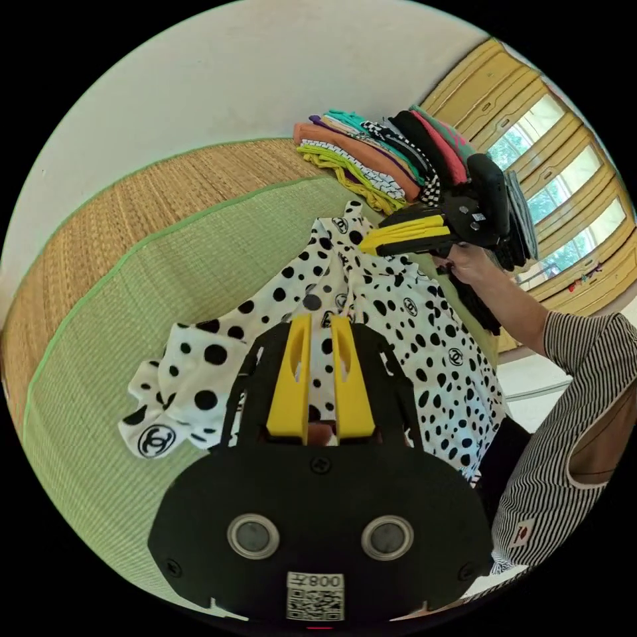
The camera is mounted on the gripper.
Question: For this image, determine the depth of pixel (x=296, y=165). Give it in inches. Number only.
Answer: 13.7

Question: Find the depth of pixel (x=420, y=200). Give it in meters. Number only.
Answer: 0.354

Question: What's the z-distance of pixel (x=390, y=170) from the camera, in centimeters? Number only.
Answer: 32.2

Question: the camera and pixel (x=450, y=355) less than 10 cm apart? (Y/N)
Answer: N

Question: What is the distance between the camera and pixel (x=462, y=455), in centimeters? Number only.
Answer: 23.2

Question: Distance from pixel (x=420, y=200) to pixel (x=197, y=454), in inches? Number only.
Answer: 23.7

